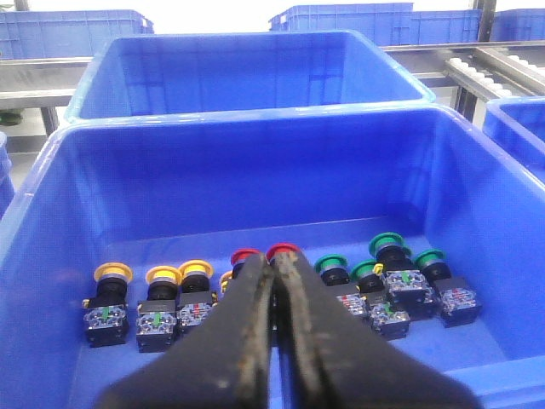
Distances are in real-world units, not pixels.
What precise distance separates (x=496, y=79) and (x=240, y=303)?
3.899 ft

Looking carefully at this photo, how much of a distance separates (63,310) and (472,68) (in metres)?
1.07

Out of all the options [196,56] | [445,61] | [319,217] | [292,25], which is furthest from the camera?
[292,25]

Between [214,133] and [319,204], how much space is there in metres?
0.17

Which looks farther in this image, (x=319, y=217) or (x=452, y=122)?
(x=319, y=217)

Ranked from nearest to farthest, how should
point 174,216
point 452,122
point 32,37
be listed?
point 452,122
point 174,216
point 32,37

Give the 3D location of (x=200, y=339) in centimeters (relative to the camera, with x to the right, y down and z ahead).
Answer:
(-1.2, 2.5, 6.9)

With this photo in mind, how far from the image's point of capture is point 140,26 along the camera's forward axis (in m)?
1.26

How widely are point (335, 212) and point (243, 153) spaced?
0.493ft

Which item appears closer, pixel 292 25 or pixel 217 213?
pixel 217 213

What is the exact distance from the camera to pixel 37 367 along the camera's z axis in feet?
1.00

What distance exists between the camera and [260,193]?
19.68 inches

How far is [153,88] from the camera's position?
0.70m

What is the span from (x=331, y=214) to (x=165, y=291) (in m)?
0.23

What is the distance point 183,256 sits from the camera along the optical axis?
0.49 m

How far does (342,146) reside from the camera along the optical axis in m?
0.48

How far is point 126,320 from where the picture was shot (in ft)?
1.32

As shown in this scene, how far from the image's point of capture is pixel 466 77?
41.75 inches

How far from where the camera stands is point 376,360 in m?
0.06

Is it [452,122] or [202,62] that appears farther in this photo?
[202,62]

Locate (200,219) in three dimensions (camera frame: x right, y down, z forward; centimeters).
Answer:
(-8.8, 3.9, 50.7)

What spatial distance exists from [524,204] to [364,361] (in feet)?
1.17

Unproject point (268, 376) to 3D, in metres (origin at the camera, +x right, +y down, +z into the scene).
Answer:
(-0.001, 0.038, 0.086)
